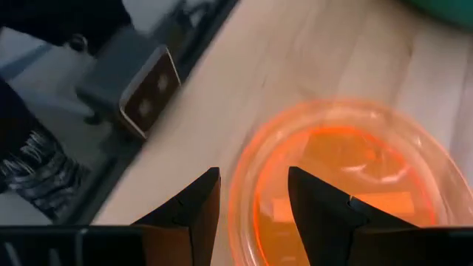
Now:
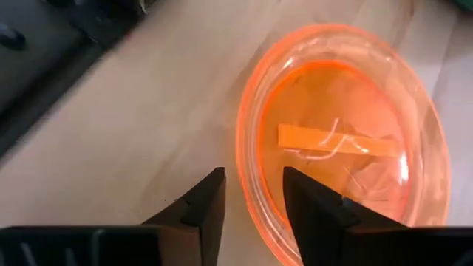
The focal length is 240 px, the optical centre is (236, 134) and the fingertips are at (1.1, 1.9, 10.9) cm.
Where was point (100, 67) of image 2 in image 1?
[129, 172]
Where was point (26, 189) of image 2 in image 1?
out of view
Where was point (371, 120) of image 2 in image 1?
[377, 176]
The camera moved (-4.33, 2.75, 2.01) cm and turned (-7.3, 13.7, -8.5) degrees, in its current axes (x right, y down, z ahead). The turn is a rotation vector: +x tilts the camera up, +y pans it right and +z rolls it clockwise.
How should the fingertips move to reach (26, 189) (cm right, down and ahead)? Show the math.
Same point in image 1: out of view, so can't triangulate
Depth by eye: about 9.2 cm
Right of the camera = (x - centre x) * depth / focal length = (26 - 236) * 9.2 / 240 = -8.0 cm
Down from the camera = (y - centre y) * depth / focal length = (189 - 134) * 9.2 / 240 = 2.1 cm
From the fingertips = (right, down, depth) - fingertips = (-8.0, 2.1, 9.2) - (1.1, 1.9, 10.9) = (-9.1, 0.2, -1.7) cm
Would closing now pinch that exact spot? no
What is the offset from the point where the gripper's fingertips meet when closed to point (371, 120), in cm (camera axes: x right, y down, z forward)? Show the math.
Same point in image 1: (377, 176)
Lens distortion: small
With the camera's turn undone = (377, 176) rotated by (7.3, -13.7, 8.5) degrees = (302, 157)
Parallax in x = 302 - 371 = -69 px
Pixels from centre = 302 - 236 = 66 px
Depth = (focal length * move right - pixels from centre * move ahead) / parallax = (240 * (-4.33) - 66 * 2.01) / (-69) = (-1039.2 - 132.66) / (-69) = -1171.86 / (-69) = 17.0 cm
Right of the camera = (x - centre x) * depth / focal length = (371 - 236) * 17.0 / 240 = 9.6 cm
Down from the camera = (y - centre y) * depth / focal length = (120 - 134) * 17.0 / 240 = -1.0 cm
From the fingertips = (right, down, depth) - fingertips = (9.6, -1.0, 17.0) - (1.1, 1.9, 10.9) = (8.5, -2.9, 6.1) cm
Would closing now pinch that exact spot? no
